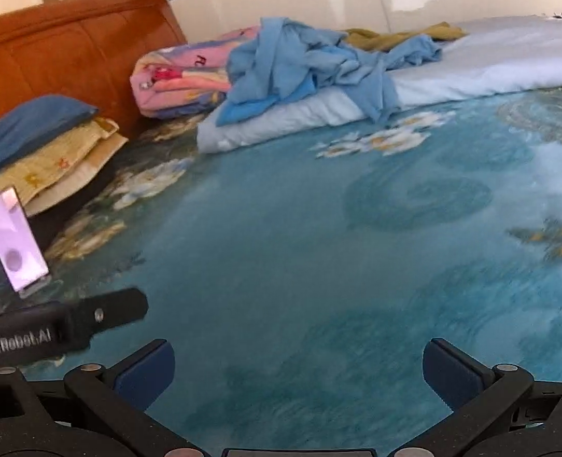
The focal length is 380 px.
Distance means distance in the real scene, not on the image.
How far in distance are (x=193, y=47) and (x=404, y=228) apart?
3.823 feet

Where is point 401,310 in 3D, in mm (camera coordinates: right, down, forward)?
(82, 55, 253)

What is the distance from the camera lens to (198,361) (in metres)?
0.278

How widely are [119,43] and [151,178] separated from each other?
82.2 centimetres

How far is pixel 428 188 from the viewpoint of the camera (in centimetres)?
38.1

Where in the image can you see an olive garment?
(402, 35)

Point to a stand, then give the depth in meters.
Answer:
[35,286], 0.526 meters

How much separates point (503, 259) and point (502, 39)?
735mm

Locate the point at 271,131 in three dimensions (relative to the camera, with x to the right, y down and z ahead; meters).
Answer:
(-0.017, -0.175, 0.689)

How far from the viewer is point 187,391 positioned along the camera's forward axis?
254 millimetres

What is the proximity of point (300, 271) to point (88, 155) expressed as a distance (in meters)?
0.671

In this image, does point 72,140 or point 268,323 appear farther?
point 72,140

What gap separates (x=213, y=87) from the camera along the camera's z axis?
3.952 ft

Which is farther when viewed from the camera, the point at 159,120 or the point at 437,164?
the point at 159,120

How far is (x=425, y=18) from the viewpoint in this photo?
1646 millimetres

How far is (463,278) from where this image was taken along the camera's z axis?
25.5 cm

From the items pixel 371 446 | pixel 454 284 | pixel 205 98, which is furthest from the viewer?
pixel 205 98

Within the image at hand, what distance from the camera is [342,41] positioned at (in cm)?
85.4

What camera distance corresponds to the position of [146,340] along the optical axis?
322 millimetres
